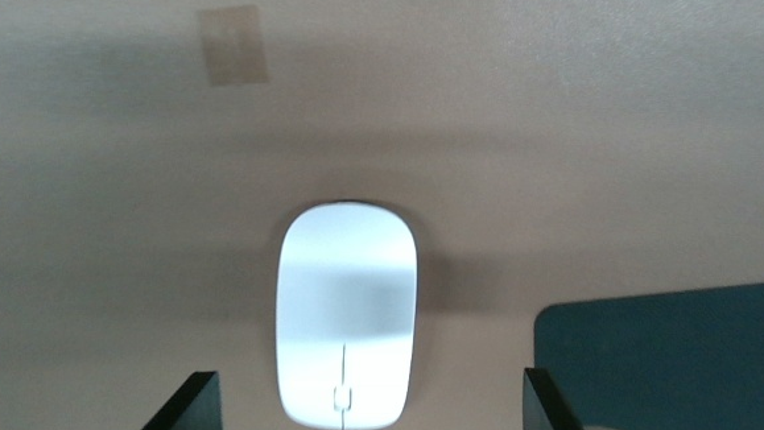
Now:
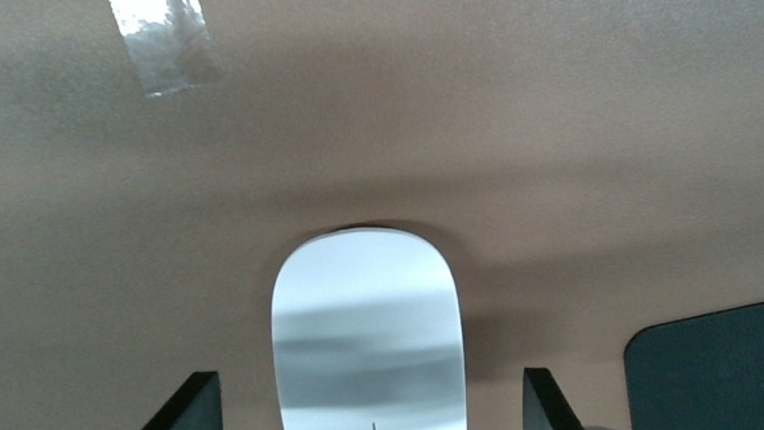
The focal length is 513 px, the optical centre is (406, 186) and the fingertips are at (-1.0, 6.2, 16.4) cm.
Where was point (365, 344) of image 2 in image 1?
[347, 289]
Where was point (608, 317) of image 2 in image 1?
[527, 293]
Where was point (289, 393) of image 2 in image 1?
[285, 323]
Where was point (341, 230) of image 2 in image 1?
[338, 202]
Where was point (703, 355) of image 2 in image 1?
[592, 331]
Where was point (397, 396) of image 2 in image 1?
[366, 329]
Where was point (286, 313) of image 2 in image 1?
[292, 263]
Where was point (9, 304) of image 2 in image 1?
[76, 227]
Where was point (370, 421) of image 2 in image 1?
[342, 342]
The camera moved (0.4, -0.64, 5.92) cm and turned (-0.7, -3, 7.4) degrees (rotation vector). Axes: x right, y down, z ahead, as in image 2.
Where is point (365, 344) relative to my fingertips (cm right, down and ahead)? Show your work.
Same point in image 1: (347, 289)
Lens distortion: small
With the camera's turn undone = (347, 289) rotated by (0.7, 3, -7.4) degrees = (387, 287)
Disparity in y = 287 − 344 = -57 px
Pixels from centre = 287 − 186 = 101 px
Depth = (focal length × move down − pixels from centre × move ahead) / disparity = (513 × (-0.64) − 101 × 5.92) / (-57) = (-328.32 − 597.92) / (-57) = -926.24 / (-57) = 16.2 cm
Right of the camera = (x − centre x) × depth / focal length = (365 − 406) × 16.2 / 513 = -1.3 cm
Down from the camera = (y − centre y) × depth / focal length = (344 − 186) × 16.2 / 513 = 5.0 cm
Offset = (right, down, depth) − fingertips = (-1.3, 5.0, 16.2) − (-1.0, 6.2, 16.4) = (-0.3, -1.2, -0.2) cm
Would the fingertips close on that exact spot? maybe
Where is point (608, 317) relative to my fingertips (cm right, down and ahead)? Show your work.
Same point in image 1: (527, 293)
Lens distortion: small
With the camera's turn undone = (527, 293) rotated by (0.7, 3, -7.4) degrees = (568, 270)
Disparity in y = 270 − 317 = -47 px
Pixels from centre = 270 − 186 = 84 px
Depth = (focal length × move down − pixels from centre × move ahead) / disparity = (513 × (-0.64) − 84 × 5.92) / (-47) = (-328.32 − 497.28) / (-47) = -825.6 / (-47) = 17.6 cm
Right of the camera = (x − centre x) × depth / focal length = (608 − 406) × 17.6 / 513 = 6.9 cm
Down from the camera = (y − centre y) × depth / focal length = (317 − 186) × 17.6 / 513 = 4.5 cm
Offset = (right, down, depth) − fingertips = (6.9, 4.5, 17.6) − (-1.0, 6.2, 16.4) = (7.9, -1.7, 1.2) cm
Would the fingertips close on that exact spot? no
